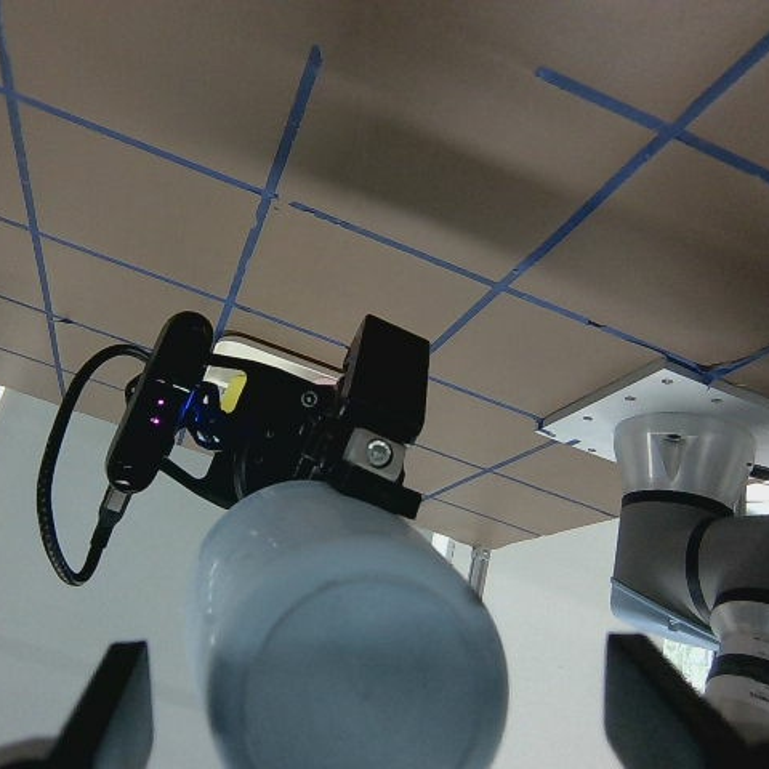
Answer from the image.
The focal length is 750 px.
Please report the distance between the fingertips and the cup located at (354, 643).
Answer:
0.006 meters.
